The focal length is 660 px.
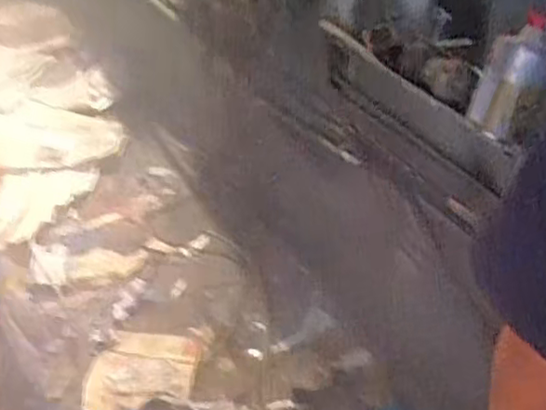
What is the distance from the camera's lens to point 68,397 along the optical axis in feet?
5.416

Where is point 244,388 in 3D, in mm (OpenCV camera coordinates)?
(-75, 478, 1724)

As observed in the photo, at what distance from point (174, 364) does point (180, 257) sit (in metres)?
0.408

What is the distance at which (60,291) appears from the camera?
1888 millimetres

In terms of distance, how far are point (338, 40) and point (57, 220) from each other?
48.20 inches

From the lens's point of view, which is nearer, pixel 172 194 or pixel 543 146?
pixel 543 146

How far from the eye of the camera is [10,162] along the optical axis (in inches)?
101.19

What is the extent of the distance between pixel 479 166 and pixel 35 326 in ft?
3.956

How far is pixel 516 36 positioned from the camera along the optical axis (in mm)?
1069

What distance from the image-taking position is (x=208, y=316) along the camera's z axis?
1.873 meters

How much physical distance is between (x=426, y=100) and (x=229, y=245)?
1.021 metres

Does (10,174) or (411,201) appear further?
(10,174)

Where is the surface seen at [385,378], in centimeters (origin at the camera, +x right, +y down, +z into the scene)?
(27.5, 42.6, 160.3)

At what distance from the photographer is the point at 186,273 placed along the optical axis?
6.556ft

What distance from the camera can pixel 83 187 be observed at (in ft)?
7.152

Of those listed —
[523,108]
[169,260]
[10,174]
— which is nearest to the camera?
[523,108]

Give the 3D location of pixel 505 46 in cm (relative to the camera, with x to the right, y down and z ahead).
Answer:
(38.9, -26.5, 109.0)

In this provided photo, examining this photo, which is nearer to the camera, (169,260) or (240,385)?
(240,385)

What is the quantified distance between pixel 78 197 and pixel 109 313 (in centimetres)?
50.0

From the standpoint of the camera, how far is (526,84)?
1021 millimetres

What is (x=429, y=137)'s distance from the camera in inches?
49.54

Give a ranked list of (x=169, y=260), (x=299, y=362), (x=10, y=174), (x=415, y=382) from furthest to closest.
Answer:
(x=10, y=174) > (x=169, y=260) > (x=299, y=362) > (x=415, y=382)

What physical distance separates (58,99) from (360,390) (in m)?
1.847
